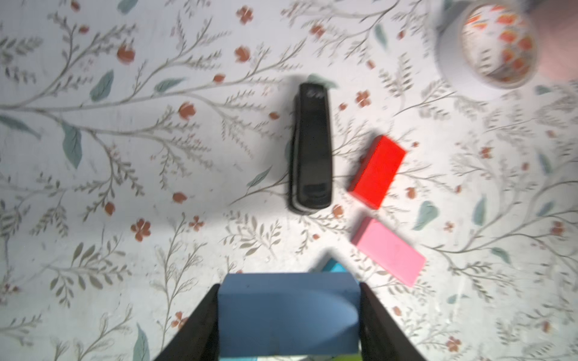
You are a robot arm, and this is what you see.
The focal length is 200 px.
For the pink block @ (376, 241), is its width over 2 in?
No.
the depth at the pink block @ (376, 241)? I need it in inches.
Close to 7.0 in.
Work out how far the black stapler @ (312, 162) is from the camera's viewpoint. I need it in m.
That's 0.147 m.
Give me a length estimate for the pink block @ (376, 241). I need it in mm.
I'd guess 63 mm.
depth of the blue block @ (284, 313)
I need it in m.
0.084 m.
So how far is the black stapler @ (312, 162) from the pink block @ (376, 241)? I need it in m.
Looks like 0.093 m.
